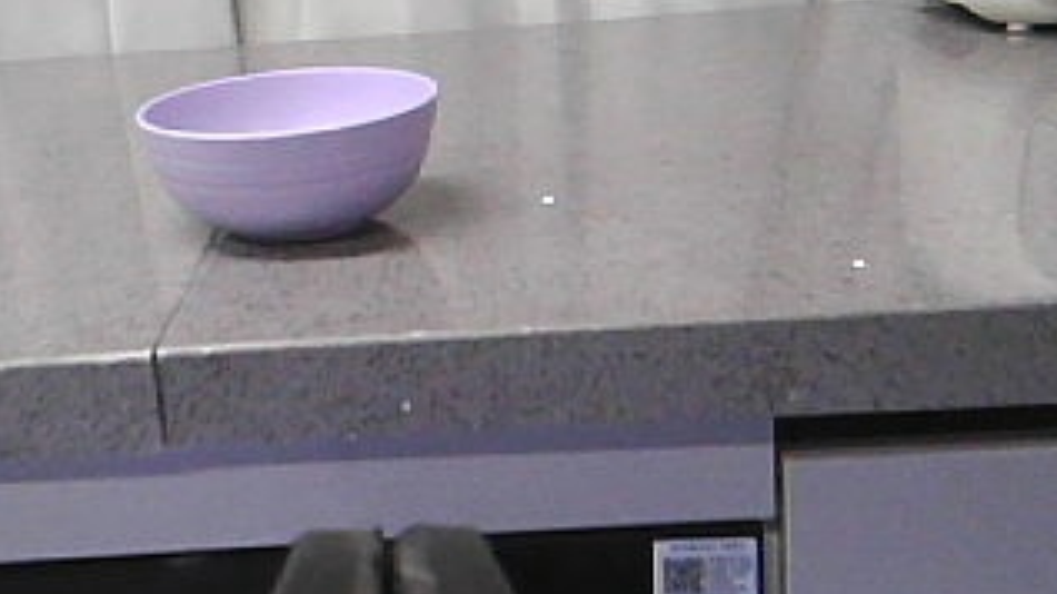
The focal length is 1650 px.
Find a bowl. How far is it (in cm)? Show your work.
Location: (295, 155)
Opposite edges: (148, 153), (425, 153)
Size in pixels = 425 - 148 = 277 px
Actual size ≈ 11.8 cm
Depth = focal length · actual size / size in pixels = 1650 · 11.8 / 277 = 70.3 cm
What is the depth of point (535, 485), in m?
0.625
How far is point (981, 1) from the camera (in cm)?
101.4
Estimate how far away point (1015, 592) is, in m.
0.624
